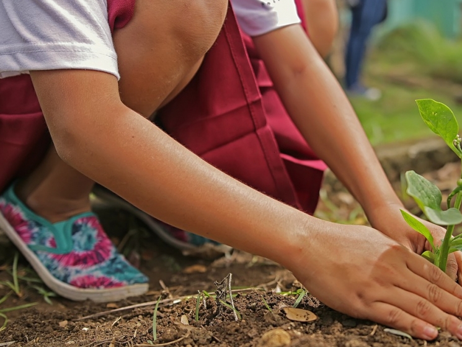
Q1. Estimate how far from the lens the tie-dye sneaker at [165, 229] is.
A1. About 37.3in.

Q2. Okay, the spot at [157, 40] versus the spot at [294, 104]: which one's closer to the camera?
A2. The spot at [157, 40] is nearer the lens.

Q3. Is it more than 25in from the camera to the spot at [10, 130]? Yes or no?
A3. yes

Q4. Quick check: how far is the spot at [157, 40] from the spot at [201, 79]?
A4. Somewhere around 4.1in.

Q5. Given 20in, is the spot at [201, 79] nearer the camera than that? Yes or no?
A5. no

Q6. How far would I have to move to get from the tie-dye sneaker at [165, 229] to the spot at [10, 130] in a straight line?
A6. Close to 8.3in.

